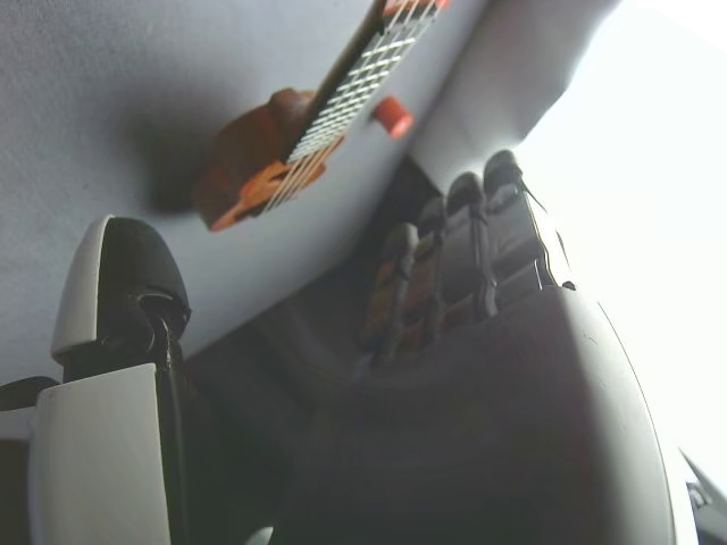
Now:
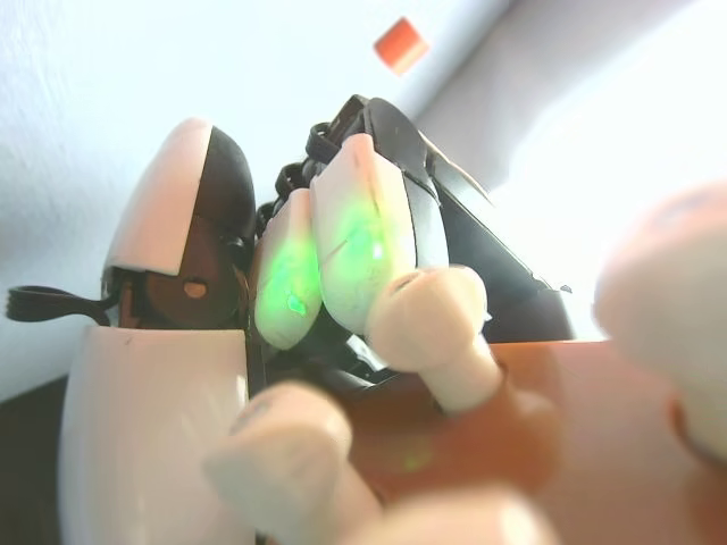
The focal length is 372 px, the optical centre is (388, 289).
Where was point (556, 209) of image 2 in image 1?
[615, 116]
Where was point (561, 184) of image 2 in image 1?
[618, 89]
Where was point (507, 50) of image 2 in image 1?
out of view
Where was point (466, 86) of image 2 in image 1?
[507, 16]
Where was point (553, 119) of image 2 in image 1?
[600, 25]
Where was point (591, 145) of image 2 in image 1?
[642, 42]
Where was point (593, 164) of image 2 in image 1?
[647, 60]
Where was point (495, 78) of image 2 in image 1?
[535, 0]
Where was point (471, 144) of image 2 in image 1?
[521, 70]
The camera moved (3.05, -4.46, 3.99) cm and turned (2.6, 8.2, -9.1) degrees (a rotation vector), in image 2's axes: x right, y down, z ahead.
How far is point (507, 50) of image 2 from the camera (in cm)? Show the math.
Match in image 1: out of view, so can't triangulate
Depth ≈ 33.6 cm
